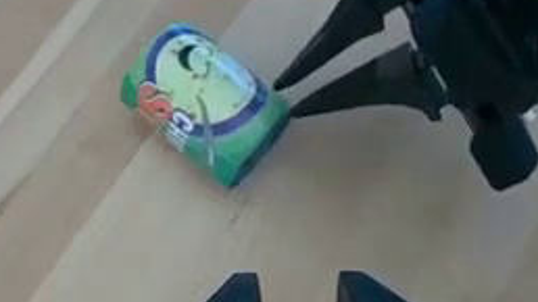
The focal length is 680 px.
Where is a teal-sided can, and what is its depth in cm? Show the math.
Pixel: (192, 90)
Endpoints: (143, 53), (265, 151)
Apparent size = √((265 − 143)² + (151 − 53)²) = 156 px
Physical size ≈ 8.8 cm
Distance = focal length × physical size / apparent size = 680 × 8.8 / 156 = 38.4 cm
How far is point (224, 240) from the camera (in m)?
0.417
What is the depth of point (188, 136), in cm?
38.1
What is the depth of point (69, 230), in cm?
41.7
